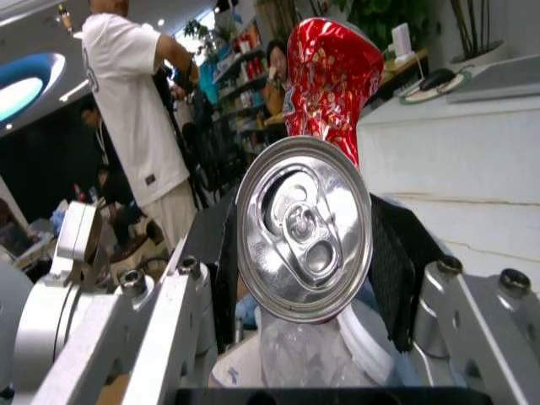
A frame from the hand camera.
[request] Estimate depth: point 482,42. No need to be exact.
[reply] Roughly 224 cm.
[request] From the camera, how far is point 269,79? No need to be exact.
[reply] The camera is 243 cm from point 269,79.
[request] For this image, determine the depth of point 90,32. No need to be exact.
[reply] Depth: 119 cm.
[request] Quick one: point 255,90 or point 393,151, which is farther out from the camera?
[reply] Point 255,90 sits farther back.
